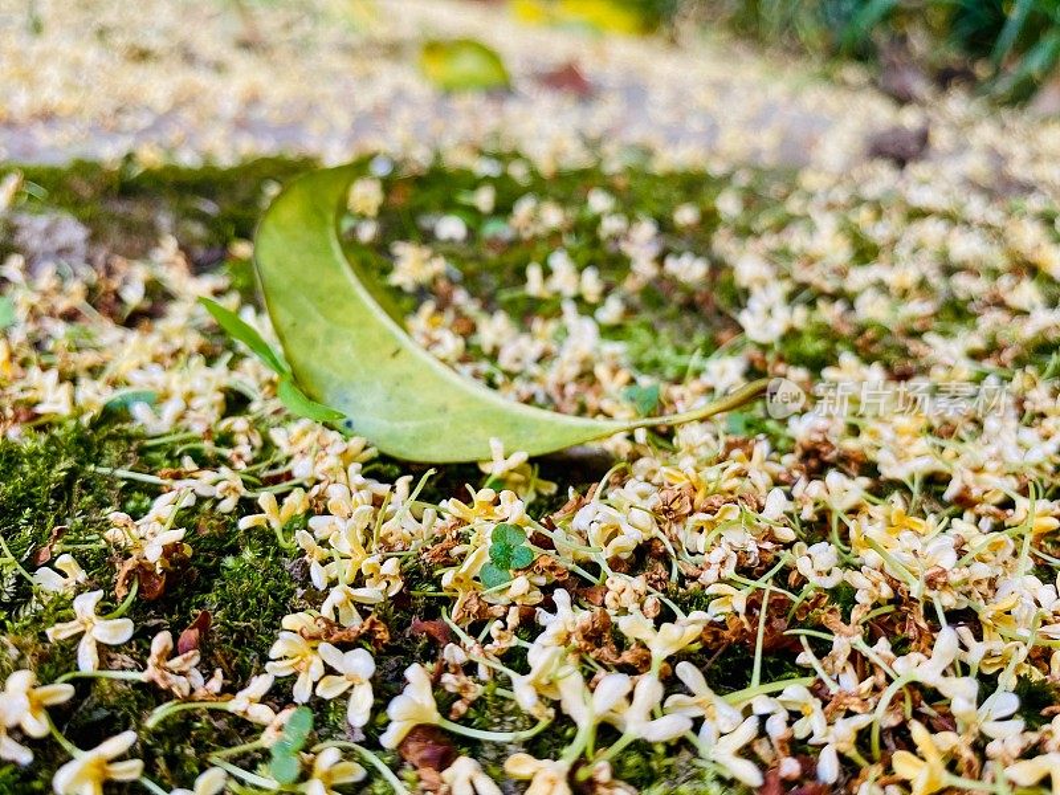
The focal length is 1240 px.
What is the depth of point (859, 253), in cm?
21.6
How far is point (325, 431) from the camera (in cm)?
15.2
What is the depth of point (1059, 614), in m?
0.133
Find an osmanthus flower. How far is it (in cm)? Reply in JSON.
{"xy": [664, 634], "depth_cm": 12.5}
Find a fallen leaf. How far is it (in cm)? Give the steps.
Position in the image: (386, 357)
Edges: (255, 249), (692, 420)
Apparent size = sqrt((692 - 255)**2 + (420 - 249)**2) = 469 px
True size ~ 6.0 cm
Distance from the camera = focal length * true size / apparent size = 1240 * 6.0 / 469 = 15.9 cm
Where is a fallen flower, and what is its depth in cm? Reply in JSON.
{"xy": [92, 631], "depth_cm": 12.6}
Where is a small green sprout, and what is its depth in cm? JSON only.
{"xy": [290, 746], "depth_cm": 12.1}
